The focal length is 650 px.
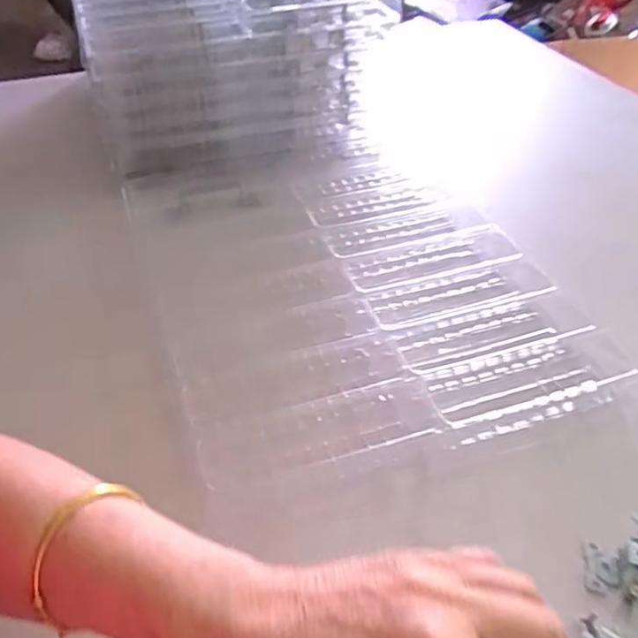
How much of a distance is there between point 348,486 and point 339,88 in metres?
0.517

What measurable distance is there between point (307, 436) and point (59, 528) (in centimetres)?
21.9

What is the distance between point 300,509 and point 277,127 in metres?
0.505

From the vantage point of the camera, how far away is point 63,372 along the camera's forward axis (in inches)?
22.52

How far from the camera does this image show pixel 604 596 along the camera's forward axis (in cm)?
39.1

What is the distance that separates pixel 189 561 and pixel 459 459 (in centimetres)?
25.5

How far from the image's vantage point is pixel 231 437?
0.473 meters

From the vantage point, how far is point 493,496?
0.453m

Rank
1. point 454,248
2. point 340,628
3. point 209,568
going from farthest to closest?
point 454,248 > point 209,568 > point 340,628

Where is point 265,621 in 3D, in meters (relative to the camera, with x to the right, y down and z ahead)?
(-0.020, 0.112, 0.243)

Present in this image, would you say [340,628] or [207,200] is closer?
[340,628]

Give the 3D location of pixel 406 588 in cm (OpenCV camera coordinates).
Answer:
(3.2, 9.8, 23.9)

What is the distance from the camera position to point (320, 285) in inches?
23.95

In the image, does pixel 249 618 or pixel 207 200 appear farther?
pixel 207 200

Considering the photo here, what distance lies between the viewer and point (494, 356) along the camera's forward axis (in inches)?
21.02

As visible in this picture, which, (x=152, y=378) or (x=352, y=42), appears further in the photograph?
(x=352, y=42)

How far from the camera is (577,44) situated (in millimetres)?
2421

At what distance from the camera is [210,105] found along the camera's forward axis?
29.23 inches

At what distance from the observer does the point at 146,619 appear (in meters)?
0.255

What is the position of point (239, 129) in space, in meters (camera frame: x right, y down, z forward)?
(-0.095, -0.226, 0.772)

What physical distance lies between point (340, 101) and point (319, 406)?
0.450m

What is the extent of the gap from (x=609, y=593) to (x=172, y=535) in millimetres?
268

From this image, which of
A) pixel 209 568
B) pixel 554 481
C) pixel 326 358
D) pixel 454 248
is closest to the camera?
pixel 209 568
